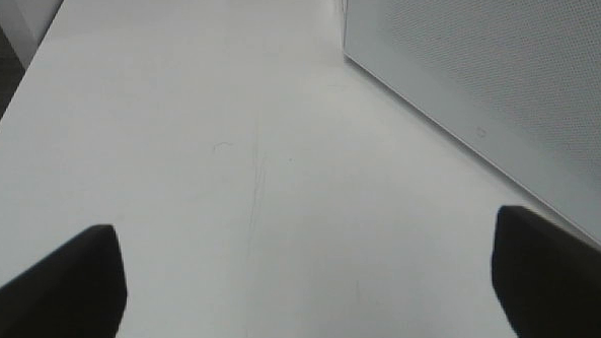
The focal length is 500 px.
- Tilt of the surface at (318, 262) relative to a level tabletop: 0 deg
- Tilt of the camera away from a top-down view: 37 deg
